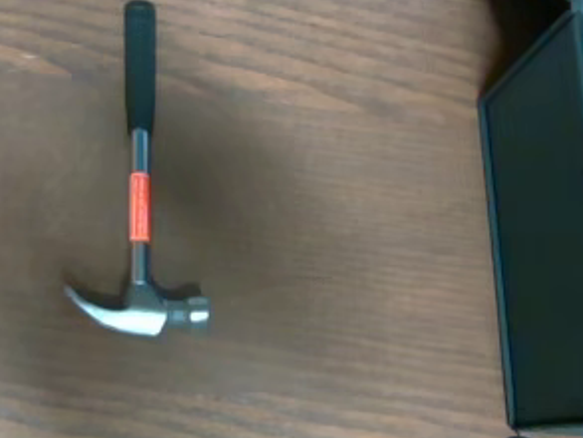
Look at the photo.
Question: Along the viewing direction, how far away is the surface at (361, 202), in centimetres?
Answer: The surface at (361, 202) sits about 35 centimetres away.

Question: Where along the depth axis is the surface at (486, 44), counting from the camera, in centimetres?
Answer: Close to 41 centimetres.

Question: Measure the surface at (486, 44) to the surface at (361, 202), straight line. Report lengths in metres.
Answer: approx 0.13 metres

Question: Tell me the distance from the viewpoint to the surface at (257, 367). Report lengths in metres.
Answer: Close to 0.30 metres.

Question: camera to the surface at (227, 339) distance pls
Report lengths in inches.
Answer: Looks like 12 inches.

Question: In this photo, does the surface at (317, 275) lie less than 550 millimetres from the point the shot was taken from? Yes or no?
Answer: Yes

